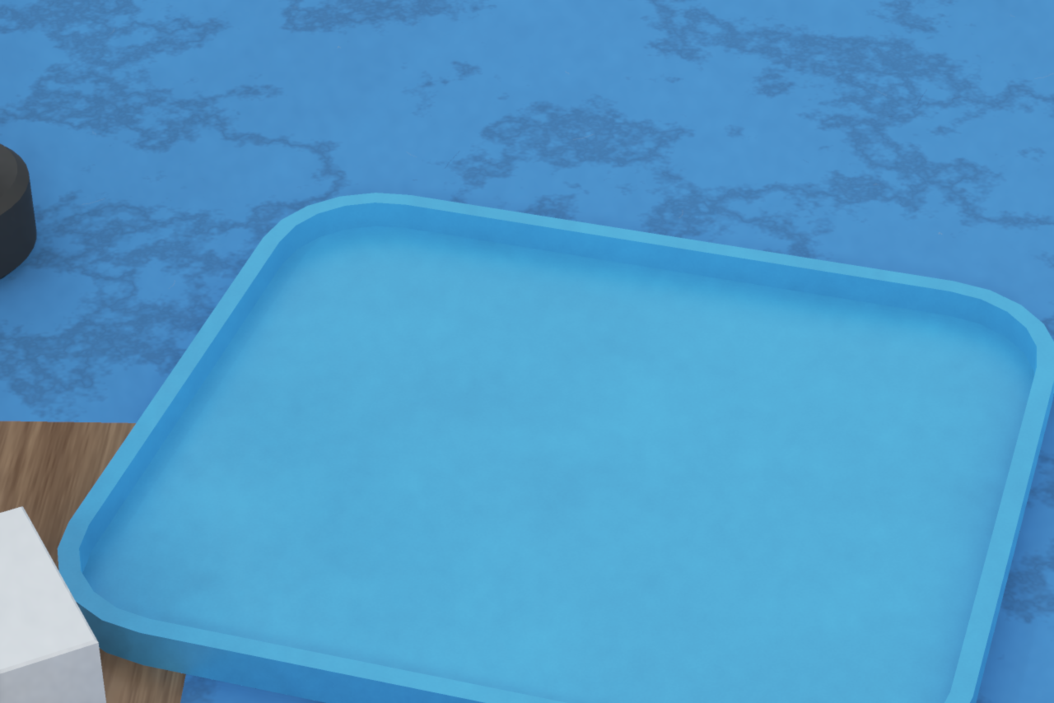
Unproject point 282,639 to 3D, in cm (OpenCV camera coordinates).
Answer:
(-8.0, 9.4, 92.5)

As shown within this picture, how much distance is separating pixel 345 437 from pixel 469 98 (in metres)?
0.246

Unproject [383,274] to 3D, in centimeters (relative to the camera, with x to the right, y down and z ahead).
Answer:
(-5.6, -3.0, 109.7)

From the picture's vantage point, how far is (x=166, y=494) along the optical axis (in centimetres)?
98.7

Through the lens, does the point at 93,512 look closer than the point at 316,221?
Yes

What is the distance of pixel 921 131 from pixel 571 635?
35.3 cm

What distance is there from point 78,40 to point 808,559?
46.8 cm

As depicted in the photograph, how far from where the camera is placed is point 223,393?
1.035 metres

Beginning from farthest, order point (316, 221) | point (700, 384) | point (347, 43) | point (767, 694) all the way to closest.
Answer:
point (347, 43)
point (316, 221)
point (700, 384)
point (767, 694)

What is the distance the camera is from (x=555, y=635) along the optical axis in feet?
3.036

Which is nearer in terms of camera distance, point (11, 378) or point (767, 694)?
point (767, 694)

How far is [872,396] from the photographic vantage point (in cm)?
103.0

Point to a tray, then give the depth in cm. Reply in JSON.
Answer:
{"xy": [569, 471], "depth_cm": 99.6}

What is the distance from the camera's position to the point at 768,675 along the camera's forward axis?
2.982ft

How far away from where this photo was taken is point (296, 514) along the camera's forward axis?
0.977 metres

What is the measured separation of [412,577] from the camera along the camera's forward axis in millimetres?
950

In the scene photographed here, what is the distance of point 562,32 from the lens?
1.256 meters

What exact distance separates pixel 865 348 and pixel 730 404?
6.2cm
